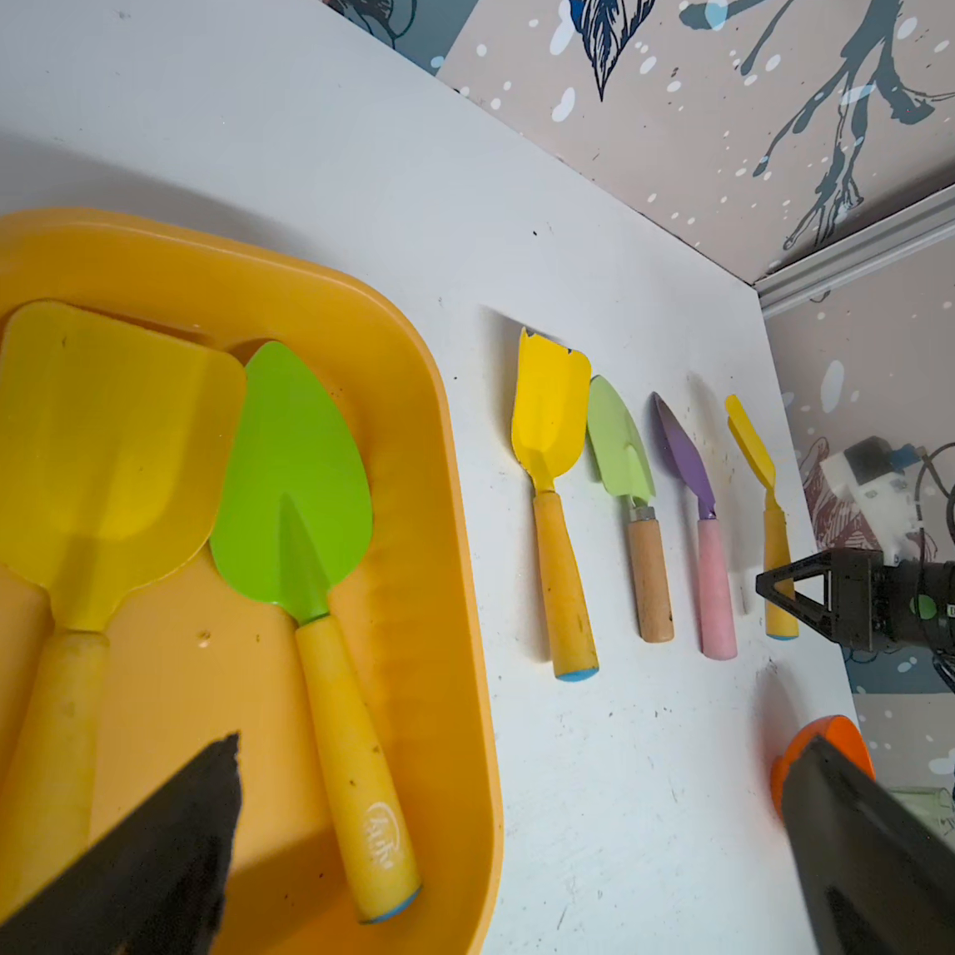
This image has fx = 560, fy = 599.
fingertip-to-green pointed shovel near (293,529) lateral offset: 9.5 cm to the left.
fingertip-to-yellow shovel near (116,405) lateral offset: 13.9 cm to the left.
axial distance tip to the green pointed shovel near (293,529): 13.2 cm.
